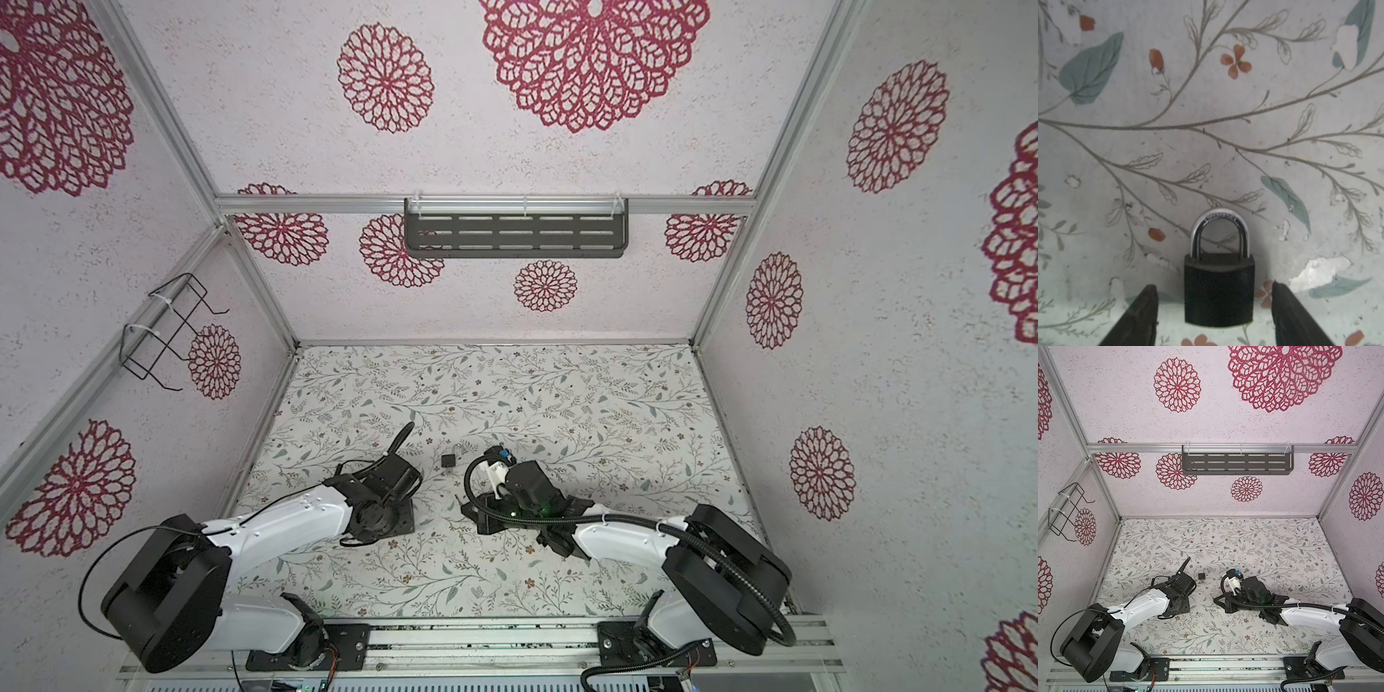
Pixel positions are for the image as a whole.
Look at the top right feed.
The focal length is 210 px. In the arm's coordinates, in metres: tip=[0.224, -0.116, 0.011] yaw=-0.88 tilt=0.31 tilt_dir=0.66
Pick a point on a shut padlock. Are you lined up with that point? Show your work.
Shut padlock: at (1218, 290)
Spot straight below the gripper: (1216, 297)
Gap right in the image ≈ 0.000 m
Gap up in the image ≈ 0.005 m
Image right, in the arm's axes = (cos(yaw), sin(yaw)) = (cos(-0.88), sin(-0.88)) = (0.637, -0.771)
Image up, in the arm's axes = (-sin(yaw), cos(yaw)) = (0.771, 0.637)
Move = gap right * image right + gap up * image up = 0.000 * (0.637, -0.771) + 0.005 * (0.771, 0.637) = (0.004, 0.003) m
Target = tip + move = (0.224, -0.116) + (0.004, 0.003) = (0.228, -0.113) m
Distance to move = sqrt(0.004^2 + 0.003^2) = 0.005 m
Lined up (within 0.02 m)? 0.005 < 0.02, so yes
